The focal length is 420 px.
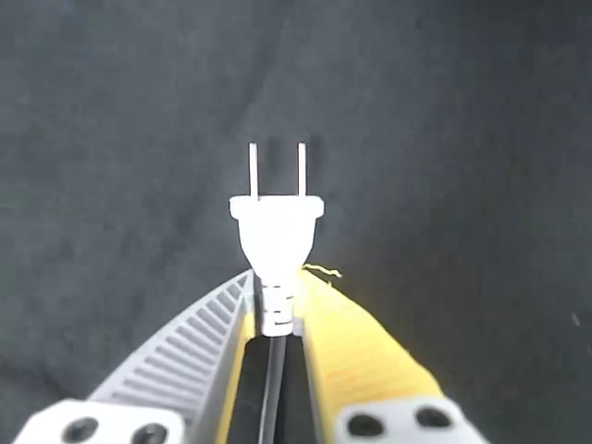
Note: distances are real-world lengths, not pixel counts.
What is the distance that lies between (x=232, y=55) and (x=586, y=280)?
0.150 meters

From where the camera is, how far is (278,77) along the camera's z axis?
0.146 meters

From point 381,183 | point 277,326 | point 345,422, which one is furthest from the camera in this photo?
point 381,183

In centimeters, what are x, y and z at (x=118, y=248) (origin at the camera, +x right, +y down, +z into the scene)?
(-5.8, 1.1, 14.7)

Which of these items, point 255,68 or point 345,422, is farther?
point 255,68

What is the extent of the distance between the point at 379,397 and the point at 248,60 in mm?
113

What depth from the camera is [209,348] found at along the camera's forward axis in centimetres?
9.5

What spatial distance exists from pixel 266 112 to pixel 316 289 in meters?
0.064

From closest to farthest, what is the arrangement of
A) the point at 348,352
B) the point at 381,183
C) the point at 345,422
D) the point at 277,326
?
the point at 345,422 < the point at 348,352 < the point at 277,326 < the point at 381,183

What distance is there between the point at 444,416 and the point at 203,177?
104 millimetres

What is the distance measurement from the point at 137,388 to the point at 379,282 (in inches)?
3.71

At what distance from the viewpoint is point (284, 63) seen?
14.5 cm

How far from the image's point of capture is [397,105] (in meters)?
0.148

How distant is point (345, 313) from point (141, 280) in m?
0.077

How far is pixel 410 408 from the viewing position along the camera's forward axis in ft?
0.253

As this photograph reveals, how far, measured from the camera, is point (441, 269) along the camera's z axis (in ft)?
0.500

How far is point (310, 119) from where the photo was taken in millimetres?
147

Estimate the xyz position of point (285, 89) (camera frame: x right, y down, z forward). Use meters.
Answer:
(0.000, -0.044, 0.146)

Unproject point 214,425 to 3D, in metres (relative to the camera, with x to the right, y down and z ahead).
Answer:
(-0.014, 0.041, 0.084)

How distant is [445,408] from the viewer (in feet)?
0.252

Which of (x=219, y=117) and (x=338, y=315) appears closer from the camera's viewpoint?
(x=338, y=315)

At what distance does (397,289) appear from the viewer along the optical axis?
15.3 cm

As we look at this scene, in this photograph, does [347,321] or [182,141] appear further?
[182,141]
